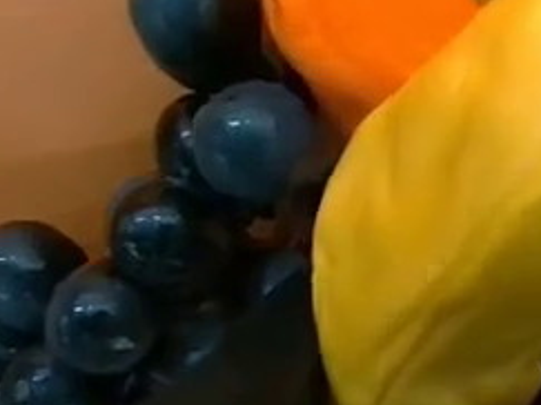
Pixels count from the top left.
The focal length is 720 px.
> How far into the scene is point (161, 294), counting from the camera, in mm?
About 109 mm.
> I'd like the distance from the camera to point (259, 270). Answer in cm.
About 10.9 cm.
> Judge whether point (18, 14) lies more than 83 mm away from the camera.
Yes.
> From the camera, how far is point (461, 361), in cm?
About 6.6 cm.
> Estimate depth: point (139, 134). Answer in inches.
About 5.9 in.
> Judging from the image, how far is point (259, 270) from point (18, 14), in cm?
About 7.5 cm.
